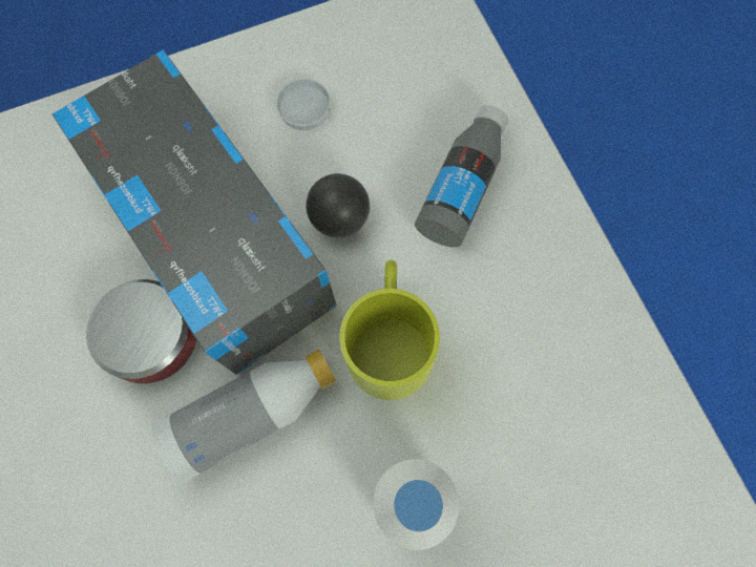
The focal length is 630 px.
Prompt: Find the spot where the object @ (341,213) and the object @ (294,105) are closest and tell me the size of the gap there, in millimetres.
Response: Approximately 71 millimeters

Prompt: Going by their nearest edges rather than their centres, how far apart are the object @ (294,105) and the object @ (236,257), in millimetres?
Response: Approximately 63 millimeters

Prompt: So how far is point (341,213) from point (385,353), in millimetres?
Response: Approximately 125 millimeters

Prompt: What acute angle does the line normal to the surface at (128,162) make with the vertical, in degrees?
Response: Approximately 0°

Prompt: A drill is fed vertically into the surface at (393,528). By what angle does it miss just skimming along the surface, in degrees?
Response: Approximately 32°

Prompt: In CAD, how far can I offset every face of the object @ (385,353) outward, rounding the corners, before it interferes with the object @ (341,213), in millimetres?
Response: Approximately 46 millimeters

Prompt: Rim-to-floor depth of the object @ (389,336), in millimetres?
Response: Approximately 77 millimeters

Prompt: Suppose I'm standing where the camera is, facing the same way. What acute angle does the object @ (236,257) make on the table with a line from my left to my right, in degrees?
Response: Approximately 54°

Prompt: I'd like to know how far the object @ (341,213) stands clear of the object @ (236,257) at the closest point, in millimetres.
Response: Approximately 22 millimeters

